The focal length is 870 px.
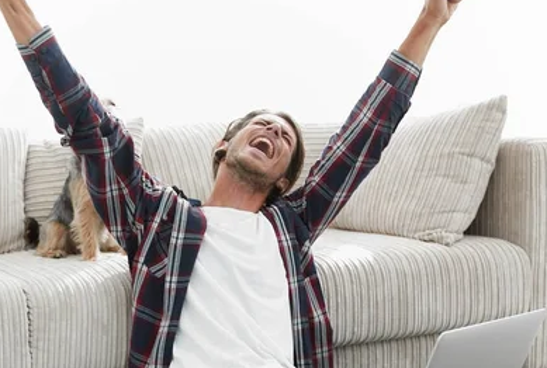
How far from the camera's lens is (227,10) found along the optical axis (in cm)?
369

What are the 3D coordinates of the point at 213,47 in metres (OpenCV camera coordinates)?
(-0.25, -0.58, 3.68)

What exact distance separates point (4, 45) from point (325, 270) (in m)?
1.79

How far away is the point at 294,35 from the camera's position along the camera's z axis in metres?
3.81

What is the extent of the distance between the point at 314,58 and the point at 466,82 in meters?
0.74

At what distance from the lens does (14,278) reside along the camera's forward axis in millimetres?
1880

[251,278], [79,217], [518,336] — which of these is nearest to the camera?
[518,336]

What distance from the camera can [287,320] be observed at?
1703mm

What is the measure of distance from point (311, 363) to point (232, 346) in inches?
11.0

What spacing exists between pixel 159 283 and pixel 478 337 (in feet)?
2.35

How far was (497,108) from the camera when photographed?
2493 mm

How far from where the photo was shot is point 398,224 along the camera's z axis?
8.24 ft

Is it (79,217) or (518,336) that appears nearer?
(518,336)

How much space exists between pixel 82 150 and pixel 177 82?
1999mm

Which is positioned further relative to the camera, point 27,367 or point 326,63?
point 326,63

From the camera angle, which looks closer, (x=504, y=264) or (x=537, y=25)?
(x=504, y=264)

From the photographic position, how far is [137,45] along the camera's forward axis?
11.6 feet

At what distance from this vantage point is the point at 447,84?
402cm

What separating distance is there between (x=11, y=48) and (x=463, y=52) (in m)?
2.01

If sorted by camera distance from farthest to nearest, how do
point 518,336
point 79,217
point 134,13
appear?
point 134,13, point 79,217, point 518,336

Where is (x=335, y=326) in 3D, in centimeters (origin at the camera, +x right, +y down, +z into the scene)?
(15, 35, 212)

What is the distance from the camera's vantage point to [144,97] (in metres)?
3.55

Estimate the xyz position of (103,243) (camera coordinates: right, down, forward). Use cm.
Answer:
(-45, 16, 232)
